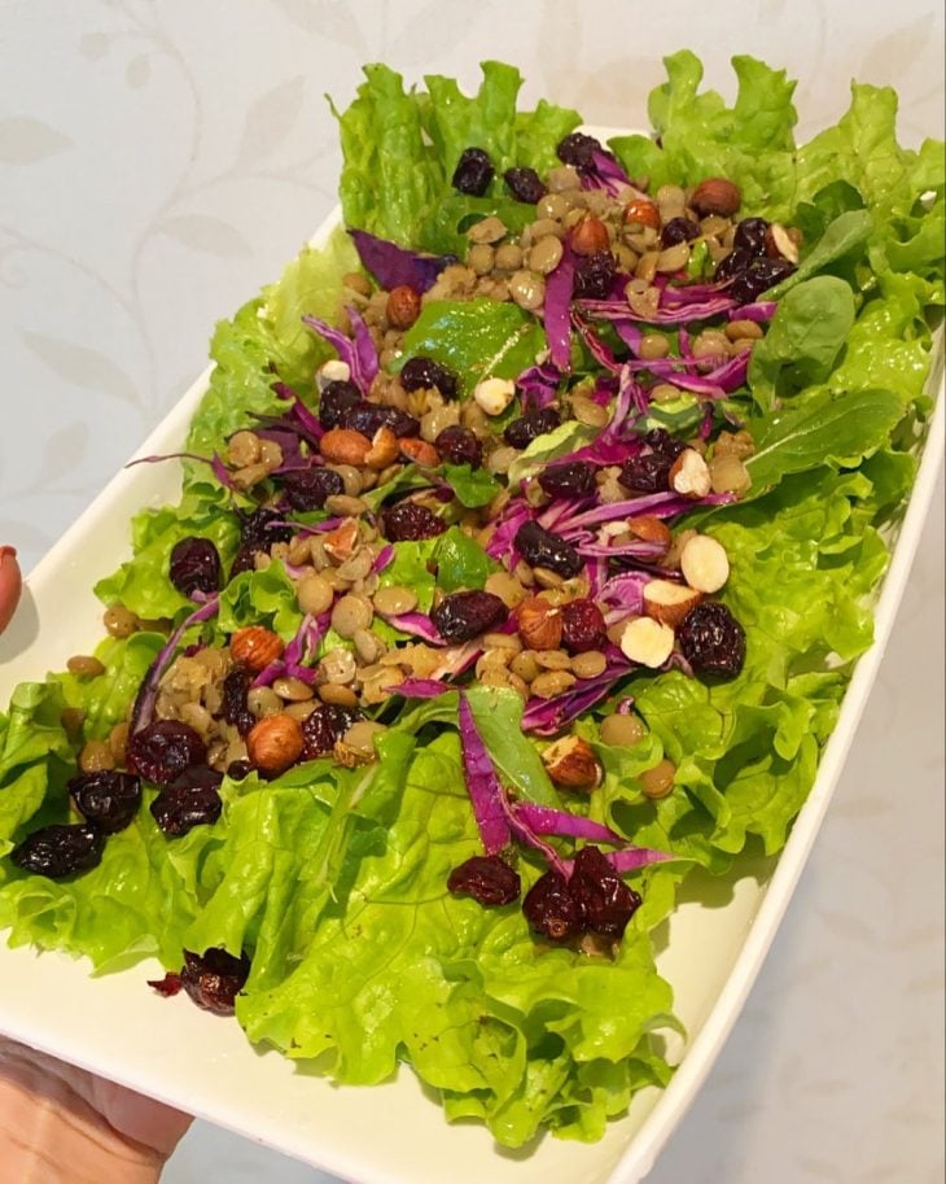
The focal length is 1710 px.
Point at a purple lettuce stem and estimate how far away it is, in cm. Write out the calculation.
Location: (482, 785)
Edges: (460, 695), (499, 851)
Apparent span = √((499 − 460)² + (851 − 695)²) = 161 px
Physical span ≈ 2.7 cm
Distance = focal length × physical span ÷ apparent span = 1710 × 2.7 ÷ 161 = 28.7 cm
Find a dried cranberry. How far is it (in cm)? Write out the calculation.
Location: (60, 850)
Edges: (11, 859), (104, 842)
Apparent span = √((104 − 11)² + (859 − 842)²) = 95 px
Physical span ≈ 1.6 cm
Distance = focal length × physical span ÷ apparent span = 1710 × 1.6 ÷ 95 = 28.8 cm
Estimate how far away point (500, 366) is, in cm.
34.3
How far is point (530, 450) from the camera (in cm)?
32.4
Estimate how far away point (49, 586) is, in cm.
32.7
